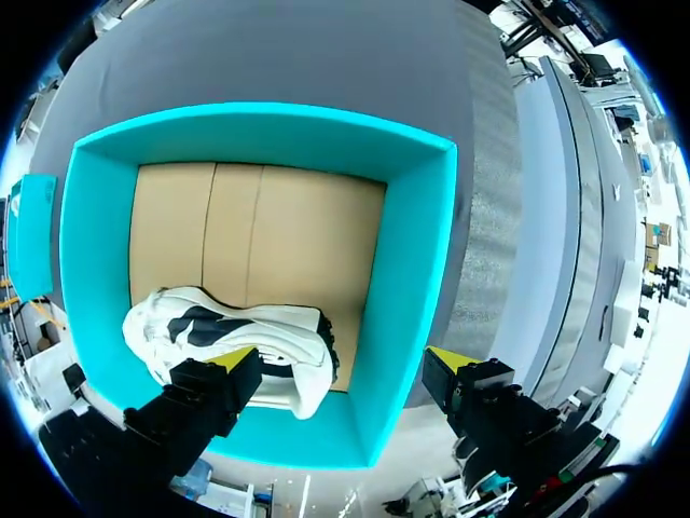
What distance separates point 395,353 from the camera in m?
0.172

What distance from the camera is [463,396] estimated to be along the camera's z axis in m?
0.065

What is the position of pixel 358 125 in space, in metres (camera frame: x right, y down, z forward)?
(0.009, -0.083, 0.119)

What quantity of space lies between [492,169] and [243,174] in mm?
355

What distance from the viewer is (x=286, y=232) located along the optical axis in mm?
250

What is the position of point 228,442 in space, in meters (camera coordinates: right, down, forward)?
(-0.115, 0.179, 0.153)

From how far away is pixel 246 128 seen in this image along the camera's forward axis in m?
0.133

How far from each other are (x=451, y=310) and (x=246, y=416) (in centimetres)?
30.5

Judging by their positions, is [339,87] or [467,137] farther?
[467,137]

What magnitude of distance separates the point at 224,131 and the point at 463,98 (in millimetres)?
346

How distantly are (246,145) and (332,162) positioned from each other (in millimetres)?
84

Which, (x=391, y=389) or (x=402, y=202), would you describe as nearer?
(x=391, y=389)

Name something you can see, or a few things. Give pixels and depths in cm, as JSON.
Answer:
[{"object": "white sneaker", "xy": [232, 329], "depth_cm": 19.0}, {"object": "bare cardboard floor", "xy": [271, 239], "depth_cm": 24.9}]

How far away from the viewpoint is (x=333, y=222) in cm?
25.5

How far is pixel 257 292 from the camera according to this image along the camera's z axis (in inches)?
10.06

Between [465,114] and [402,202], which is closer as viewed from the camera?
[402,202]

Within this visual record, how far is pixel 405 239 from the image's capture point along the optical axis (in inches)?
7.32

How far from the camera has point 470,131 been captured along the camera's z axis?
262mm
